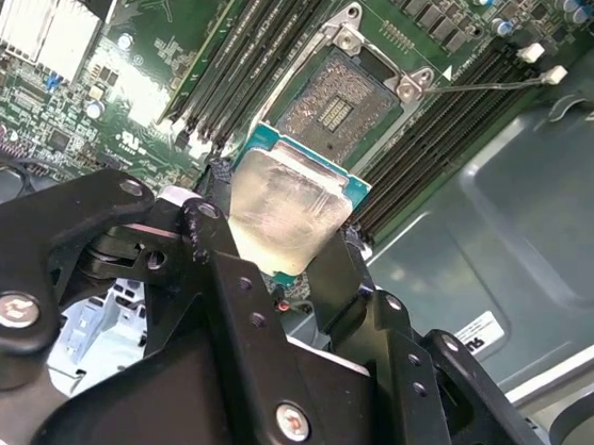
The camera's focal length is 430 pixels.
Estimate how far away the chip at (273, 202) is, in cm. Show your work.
Actual size: about 4.0 cm
Endpoints: (231, 177), (330, 236)
Size in pixels = sqrt((330 - 231)^2 + (236 - 177)^2) = 115 px
Distance = focal length * actual size / size in pixels = 430 * 4.0 / 115 = 15.0 cm
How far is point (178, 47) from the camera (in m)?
0.234
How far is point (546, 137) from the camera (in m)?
0.235
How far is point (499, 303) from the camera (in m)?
0.205
